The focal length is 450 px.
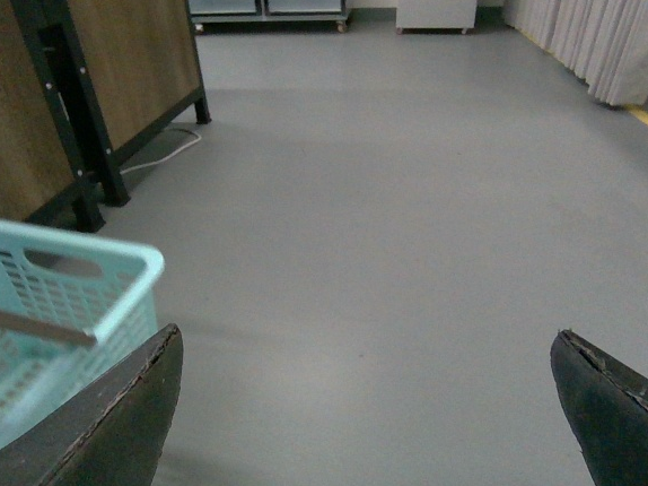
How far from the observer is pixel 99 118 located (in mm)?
1103

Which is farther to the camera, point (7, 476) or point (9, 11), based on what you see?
point (9, 11)

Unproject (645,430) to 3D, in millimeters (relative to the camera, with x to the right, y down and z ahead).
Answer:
(53, 31, 73)

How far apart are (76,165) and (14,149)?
0.172 meters

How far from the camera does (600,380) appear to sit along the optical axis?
8.3 cm

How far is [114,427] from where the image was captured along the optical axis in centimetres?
7.3

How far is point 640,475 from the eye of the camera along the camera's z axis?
0.075m

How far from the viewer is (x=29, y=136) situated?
3.021 feet

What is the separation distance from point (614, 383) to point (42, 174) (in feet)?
3.640

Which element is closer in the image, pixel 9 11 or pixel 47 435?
pixel 47 435

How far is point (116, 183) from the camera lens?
46.75 inches

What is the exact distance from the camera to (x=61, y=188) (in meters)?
1.019

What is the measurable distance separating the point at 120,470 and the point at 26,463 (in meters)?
0.017

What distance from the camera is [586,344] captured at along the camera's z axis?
0.297ft

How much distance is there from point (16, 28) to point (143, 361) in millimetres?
1074

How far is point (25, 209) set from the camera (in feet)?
3.019

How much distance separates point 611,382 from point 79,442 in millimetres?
89

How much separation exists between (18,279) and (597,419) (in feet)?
2.327

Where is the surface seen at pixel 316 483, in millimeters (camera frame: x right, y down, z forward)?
(-10, 327, 609)

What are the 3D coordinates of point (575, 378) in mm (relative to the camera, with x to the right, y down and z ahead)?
(51, 28, 90)
